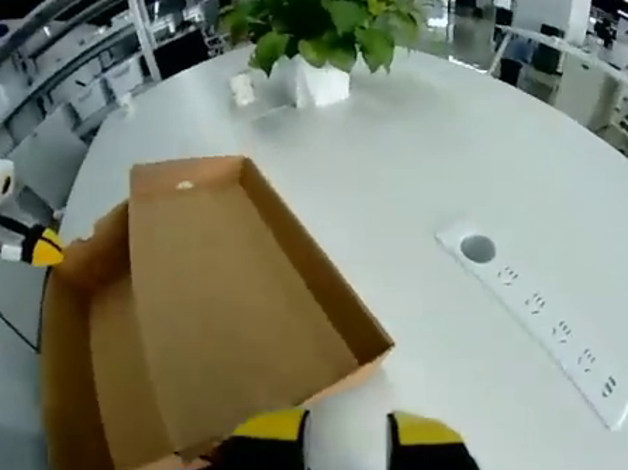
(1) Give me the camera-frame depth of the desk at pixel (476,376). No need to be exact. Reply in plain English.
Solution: The depth of the desk at pixel (476,376) is 20 centimetres.
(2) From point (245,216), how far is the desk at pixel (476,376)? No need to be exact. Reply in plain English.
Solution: The direct distance between point (245,216) and the desk at pixel (476,376) works out to 29 centimetres.
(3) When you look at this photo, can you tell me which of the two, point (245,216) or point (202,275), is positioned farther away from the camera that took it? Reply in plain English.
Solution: Between point (245,216) and point (202,275), the object deeper in the scene is point (245,216).
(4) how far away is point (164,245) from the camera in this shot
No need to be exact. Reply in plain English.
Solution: Along the camera's viewing axis, point (164,245) is 26 centimetres out.
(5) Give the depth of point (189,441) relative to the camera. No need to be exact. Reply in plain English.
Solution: The distance between the camera and point (189,441) comes out to 13 centimetres.
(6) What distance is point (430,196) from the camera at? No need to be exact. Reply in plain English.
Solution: Seen from the camera, point (430,196) lies at a depth of 35 centimetres.
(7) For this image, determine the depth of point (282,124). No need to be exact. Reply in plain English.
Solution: Relative to the camera, point (282,124) sits at a depth of 54 centimetres.
